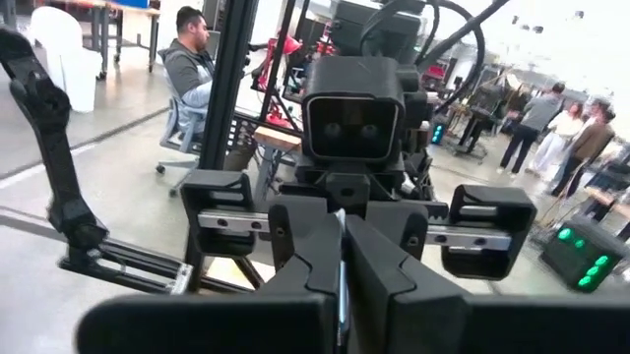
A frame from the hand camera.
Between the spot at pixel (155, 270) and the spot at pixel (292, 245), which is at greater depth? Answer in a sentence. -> Given the spot at pixel (155, 270) and the spot at pixel (292, 245), the farther one from the lens is the spot at pixel (155, 270).
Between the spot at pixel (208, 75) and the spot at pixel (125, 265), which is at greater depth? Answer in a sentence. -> Given the spot at pixel (208, 75) and the spot at pixel (125, 265), the farther one from the lens is the spot at pixel (208, 75).
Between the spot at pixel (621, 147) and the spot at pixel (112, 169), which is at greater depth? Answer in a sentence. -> Given the spot at pixel (621, 147) and the spot at pixel (112, 169), the farther one from the lens is the spot at pixel (621, 147).
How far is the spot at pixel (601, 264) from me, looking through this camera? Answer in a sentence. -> From where the picture was taken, the spot at pixel (601, 264) is about 2.85 m away.
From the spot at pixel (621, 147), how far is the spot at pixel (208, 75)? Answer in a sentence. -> Measured point to point, the spot at pixel (621, 147) and the spot at pixel (208, 75) are 4.41 m apart.
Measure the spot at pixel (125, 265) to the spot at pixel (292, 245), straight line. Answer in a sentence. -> The estimated distance from the spot at pixel (292, 245) to the spot at pixel (125, 265) is 0.72 m.
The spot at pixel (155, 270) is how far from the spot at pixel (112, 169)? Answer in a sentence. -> The spot at pixel (155, 270) lies at a distance from the spot at pixel (112, 169) of about 2.26 m.
